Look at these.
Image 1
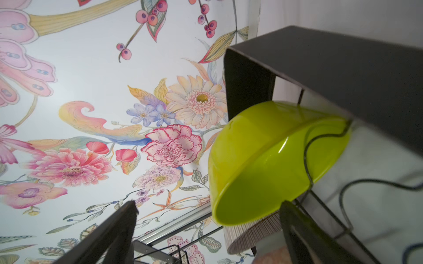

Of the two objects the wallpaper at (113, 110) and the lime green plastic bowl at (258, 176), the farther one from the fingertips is the wallpaper.
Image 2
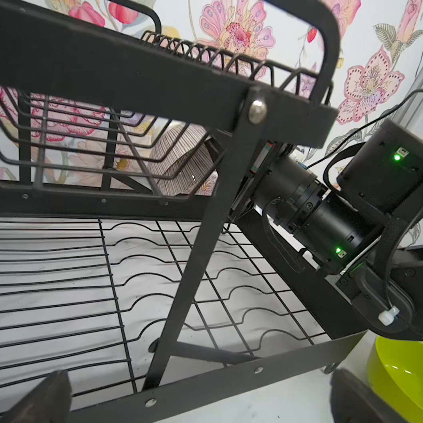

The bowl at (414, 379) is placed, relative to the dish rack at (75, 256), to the right in this shot.
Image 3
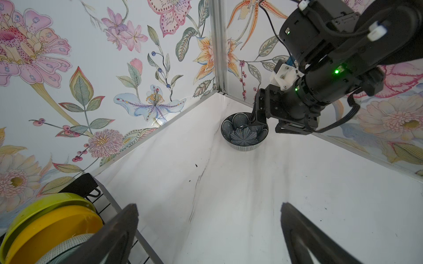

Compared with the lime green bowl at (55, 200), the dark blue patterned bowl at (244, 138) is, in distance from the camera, farther.
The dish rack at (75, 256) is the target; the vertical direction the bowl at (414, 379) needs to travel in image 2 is up.
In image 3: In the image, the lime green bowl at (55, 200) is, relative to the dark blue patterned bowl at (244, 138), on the left.
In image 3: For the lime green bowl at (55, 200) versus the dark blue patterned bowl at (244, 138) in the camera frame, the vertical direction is down.
